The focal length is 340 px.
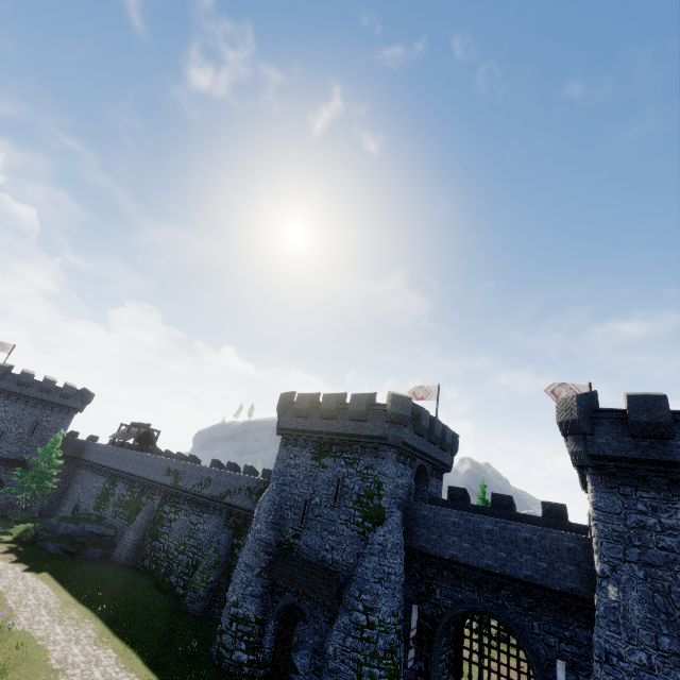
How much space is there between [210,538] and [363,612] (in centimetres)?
1857

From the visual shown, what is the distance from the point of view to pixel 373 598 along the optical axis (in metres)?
18.0

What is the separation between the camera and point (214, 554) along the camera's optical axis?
28172mm

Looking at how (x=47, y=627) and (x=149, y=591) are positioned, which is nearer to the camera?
(x=47, y=627)

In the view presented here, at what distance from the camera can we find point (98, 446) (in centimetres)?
4956

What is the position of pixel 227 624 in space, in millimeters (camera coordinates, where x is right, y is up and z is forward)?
(-6959, -17646, 21109)

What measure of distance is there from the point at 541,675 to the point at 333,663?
9.84 meters

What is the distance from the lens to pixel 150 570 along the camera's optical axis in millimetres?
33062

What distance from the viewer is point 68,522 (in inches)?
1398

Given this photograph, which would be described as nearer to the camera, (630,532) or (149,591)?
(630,532)

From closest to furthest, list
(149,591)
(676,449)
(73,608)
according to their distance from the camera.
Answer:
1. (676,449)
2. (73,608)
3. (149,591)

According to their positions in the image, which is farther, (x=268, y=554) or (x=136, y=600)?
(x=136, y=600)

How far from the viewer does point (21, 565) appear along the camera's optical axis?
2811 cm

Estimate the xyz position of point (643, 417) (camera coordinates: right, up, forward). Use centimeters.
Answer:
(1302, -331, 1459)

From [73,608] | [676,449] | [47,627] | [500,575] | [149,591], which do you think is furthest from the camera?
[149,591]

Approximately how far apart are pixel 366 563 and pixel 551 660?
368 inches

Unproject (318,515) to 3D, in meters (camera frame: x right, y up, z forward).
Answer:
(-1.42, -11.48, 22.19)

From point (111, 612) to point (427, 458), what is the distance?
79.2 ft

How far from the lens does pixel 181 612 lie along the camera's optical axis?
84.1 ft

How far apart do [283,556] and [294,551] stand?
2.60ft

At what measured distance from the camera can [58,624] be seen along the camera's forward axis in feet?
67.0

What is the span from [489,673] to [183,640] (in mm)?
18715

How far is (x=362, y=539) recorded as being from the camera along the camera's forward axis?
19.9 metres
